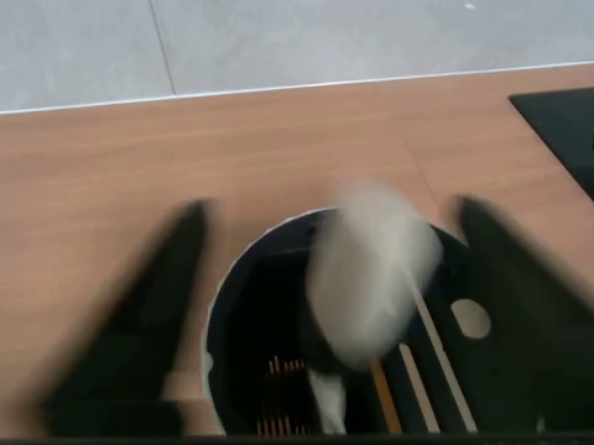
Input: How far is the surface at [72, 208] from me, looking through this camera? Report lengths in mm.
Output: 428 millimetres
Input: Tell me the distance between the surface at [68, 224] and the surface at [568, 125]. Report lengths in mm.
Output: 662 millimetres
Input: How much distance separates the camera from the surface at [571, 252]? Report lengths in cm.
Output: 41.8 centimetres
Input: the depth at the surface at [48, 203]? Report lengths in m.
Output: 0.431 metres
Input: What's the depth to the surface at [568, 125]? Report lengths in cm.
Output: 56.4 centimetres
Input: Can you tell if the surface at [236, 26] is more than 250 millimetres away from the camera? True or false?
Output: true
